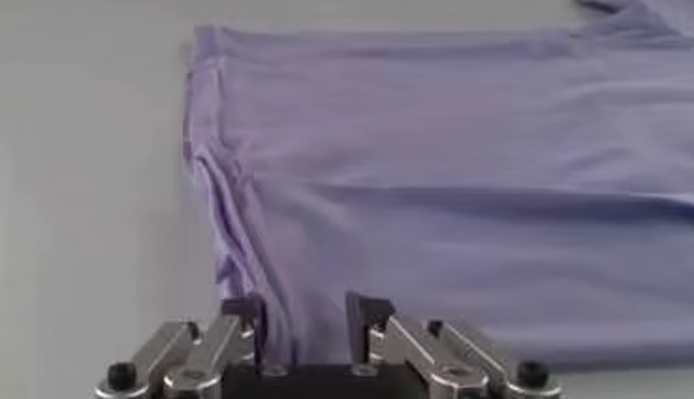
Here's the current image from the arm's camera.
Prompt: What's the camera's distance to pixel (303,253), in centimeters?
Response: 29.3 centimeters

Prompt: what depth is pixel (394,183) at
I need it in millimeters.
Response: 340 millimeters

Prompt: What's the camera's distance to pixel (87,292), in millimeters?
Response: 271 millimeters

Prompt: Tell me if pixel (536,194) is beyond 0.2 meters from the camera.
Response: yes

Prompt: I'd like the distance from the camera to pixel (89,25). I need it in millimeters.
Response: 490 millimeters

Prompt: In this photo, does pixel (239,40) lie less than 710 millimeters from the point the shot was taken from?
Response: yes

